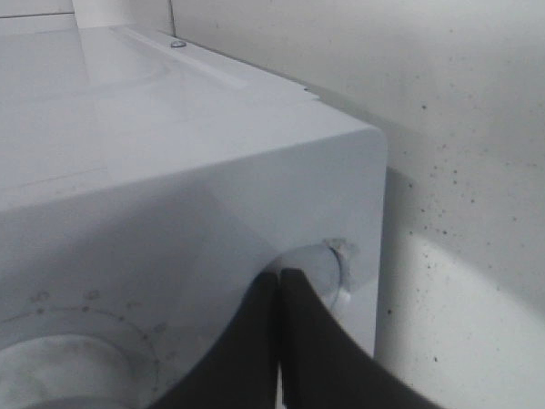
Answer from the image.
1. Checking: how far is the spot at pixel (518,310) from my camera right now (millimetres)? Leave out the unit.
115
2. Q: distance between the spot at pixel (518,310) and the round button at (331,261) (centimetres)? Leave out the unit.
4.6
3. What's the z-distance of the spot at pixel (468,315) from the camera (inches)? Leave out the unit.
5.1
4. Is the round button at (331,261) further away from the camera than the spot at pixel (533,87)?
yes
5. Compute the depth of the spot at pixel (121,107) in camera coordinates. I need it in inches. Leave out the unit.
5.3
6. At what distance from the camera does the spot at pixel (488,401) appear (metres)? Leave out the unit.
0.129
